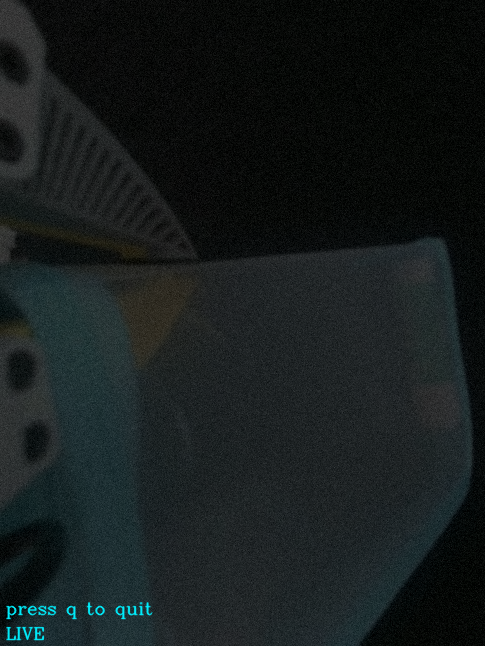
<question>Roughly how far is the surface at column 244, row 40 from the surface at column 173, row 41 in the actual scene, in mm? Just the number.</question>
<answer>41</answer>
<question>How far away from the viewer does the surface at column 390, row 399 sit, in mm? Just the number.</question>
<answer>227</answer>
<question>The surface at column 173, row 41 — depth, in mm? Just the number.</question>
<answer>252</answer>
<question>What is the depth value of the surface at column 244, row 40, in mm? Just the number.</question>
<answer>241</answer>
